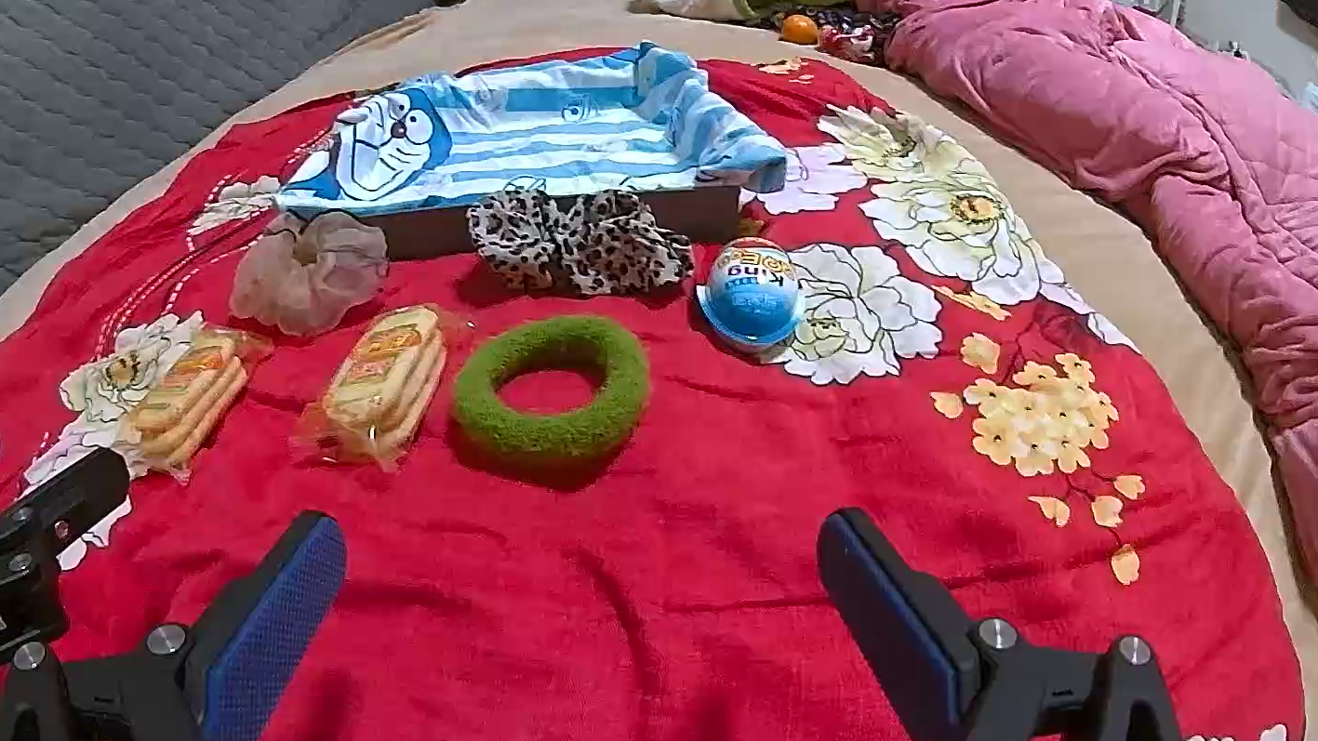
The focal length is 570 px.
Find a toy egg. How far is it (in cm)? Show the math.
Pixel: (752, 285)
Endpoints: (710, 268), (798, 327)
Span in the image = √((798 - 710)² + (327 - 268)²) = 106 px
Real span ≈ 5.0 cm
Depth = focal length × real span / span in the image = 570 × 5.0 / 106 = 26.9 cm
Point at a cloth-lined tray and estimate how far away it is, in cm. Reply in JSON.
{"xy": [560, 140], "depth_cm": 46.4}
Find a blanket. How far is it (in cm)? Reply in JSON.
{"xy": [684, 629], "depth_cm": 15.3}
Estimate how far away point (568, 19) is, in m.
1.011
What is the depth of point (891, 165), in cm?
41.1
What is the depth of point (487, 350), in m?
0.236
